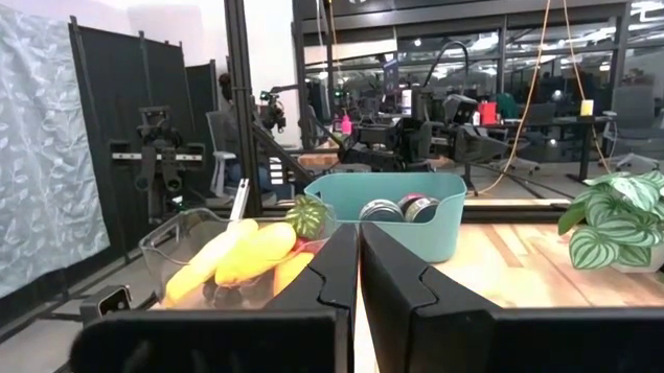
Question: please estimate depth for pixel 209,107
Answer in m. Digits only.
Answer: 3.3

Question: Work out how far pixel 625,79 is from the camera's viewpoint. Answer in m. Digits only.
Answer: 4.1

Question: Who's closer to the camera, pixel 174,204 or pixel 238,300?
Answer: pixel 238,300

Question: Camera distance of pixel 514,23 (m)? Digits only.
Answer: 4.2

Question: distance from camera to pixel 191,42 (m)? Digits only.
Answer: 3.4

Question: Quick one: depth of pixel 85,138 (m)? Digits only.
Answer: 2.3

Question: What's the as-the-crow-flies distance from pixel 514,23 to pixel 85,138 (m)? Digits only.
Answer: 4.7

